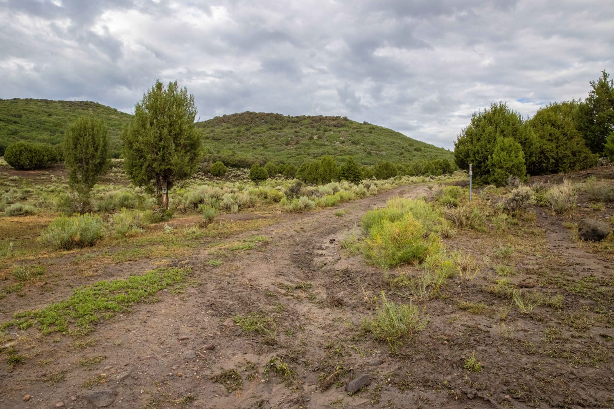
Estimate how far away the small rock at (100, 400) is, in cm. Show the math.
Endpoints: (85, 397), (115, 393)
Physical size ≈ 28.4 cm
Size in the image = sqrt((115 - 85)^2 + (397 - 393)^2) = 30 px
Focal length ≈ 310 px
Depth = focal length * physical size / size in the image = 310 * 28.4 / 30 = 293.5 cm
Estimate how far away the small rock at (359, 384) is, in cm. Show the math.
Endpoints: (346, 390), (370, 377)
Physical size ≈ 28.5 cm
Size in the image = sqrt((370 - 346)^2 + (390 - 377)^2) = 27 px
Depth = focal length * physical size / size in the image = 310 * 28.5 / 27 = 327.2 cm
